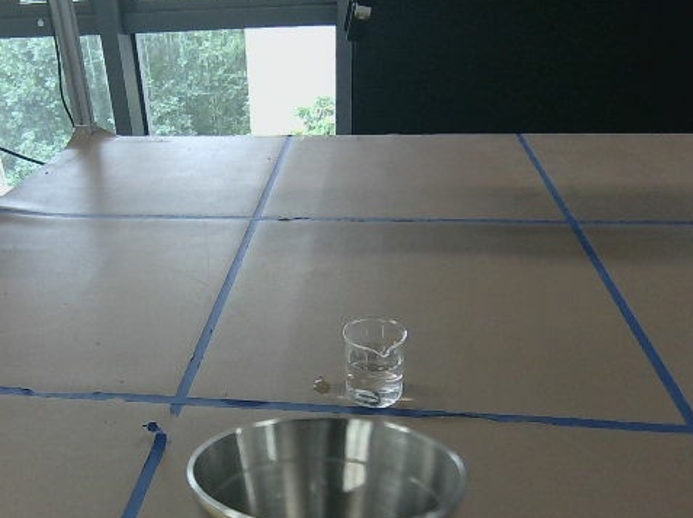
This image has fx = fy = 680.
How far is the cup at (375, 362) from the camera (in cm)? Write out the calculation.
True span ≈ 4.5 cm
Endpoints: (346, 362), (403, 362)
Apparent span = 403 - 346 = 57 px
Distance from the camera = focal length × true span / apparent span = 680 × 4.5 / 57 = 53.7 cm
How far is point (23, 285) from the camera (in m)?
0.76
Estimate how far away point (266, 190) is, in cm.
98.8
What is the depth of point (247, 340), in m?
0.64
